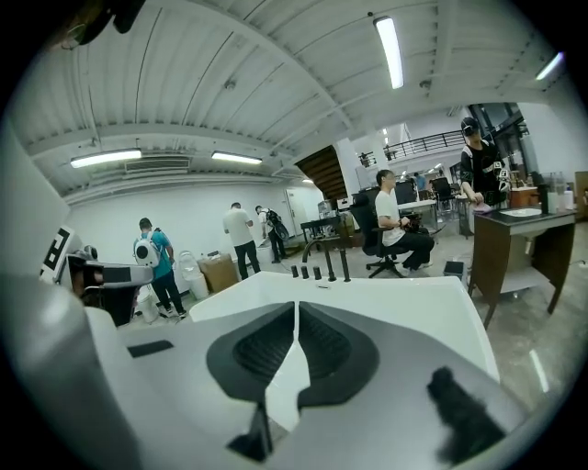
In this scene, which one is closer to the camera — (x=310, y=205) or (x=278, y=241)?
(x=278, y=241)

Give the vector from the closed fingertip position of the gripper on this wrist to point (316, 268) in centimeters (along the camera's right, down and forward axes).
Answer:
(13.6, 17.2, 78.8)

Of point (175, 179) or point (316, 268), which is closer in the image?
point (316, 268)

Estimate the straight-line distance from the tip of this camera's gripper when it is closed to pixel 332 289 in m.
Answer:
0.810

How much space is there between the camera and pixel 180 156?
203.8cm

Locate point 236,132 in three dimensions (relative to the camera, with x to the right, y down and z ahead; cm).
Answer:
(-116.9, -197.3, 222.2)

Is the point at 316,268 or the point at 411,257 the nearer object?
the point at 316,268

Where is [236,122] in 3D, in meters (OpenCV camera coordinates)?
(-1.060, -1.967, 1.945)

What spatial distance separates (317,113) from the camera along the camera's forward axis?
222.0cm

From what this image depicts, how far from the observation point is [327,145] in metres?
3.191

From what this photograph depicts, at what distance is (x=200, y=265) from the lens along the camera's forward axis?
8.574ft

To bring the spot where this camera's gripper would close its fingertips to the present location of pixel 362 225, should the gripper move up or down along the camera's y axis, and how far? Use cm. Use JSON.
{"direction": "up", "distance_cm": 17.2}

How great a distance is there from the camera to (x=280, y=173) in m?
4.580

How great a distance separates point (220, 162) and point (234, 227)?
2.076 m

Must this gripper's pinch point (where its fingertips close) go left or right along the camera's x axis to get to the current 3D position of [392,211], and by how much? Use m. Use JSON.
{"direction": "right", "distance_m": 1.074}

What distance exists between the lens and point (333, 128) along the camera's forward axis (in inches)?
108.56

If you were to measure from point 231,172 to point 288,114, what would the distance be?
2582 mm

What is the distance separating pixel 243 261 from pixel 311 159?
3531mm

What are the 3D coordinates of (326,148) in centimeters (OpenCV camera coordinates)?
(85.3, -247.9, 359.1)

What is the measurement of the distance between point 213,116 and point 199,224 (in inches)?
95.90

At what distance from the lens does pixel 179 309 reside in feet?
5.874

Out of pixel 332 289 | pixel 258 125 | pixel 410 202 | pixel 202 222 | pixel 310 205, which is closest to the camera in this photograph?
pixel 332 289

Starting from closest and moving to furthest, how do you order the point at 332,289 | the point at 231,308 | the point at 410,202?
the point at 332,289
the point at 231,308
the point at 410,202

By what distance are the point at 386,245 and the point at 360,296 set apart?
1004 mm

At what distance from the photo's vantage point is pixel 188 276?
2353 millimetres

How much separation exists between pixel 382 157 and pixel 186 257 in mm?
4664

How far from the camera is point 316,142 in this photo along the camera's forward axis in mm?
3112
